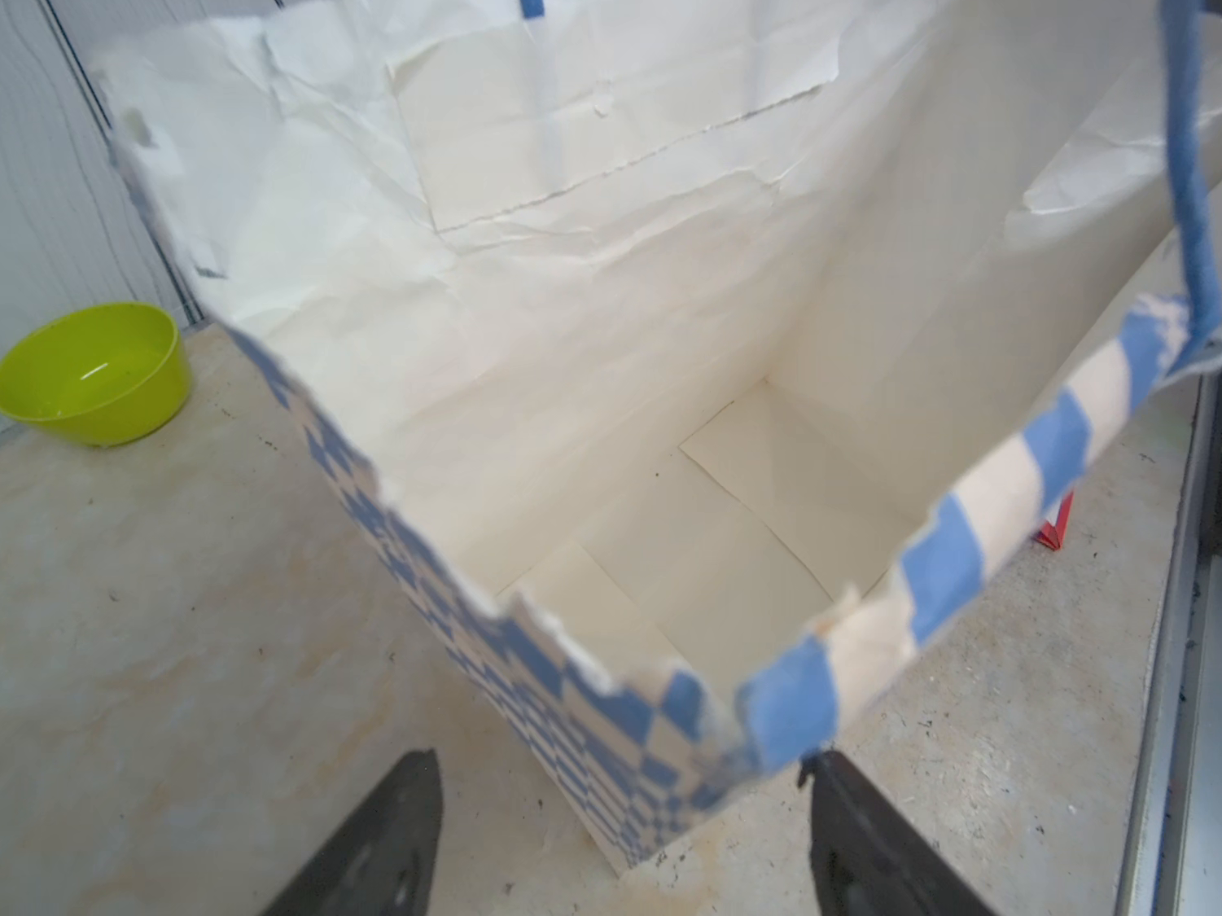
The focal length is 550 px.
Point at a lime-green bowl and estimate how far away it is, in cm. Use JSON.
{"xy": [91, 378], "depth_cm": 38.9}
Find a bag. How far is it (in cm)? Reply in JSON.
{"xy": [677, 276], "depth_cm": 23.2}
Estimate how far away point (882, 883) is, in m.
0.066
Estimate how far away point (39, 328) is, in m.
0.377
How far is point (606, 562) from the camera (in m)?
0.337
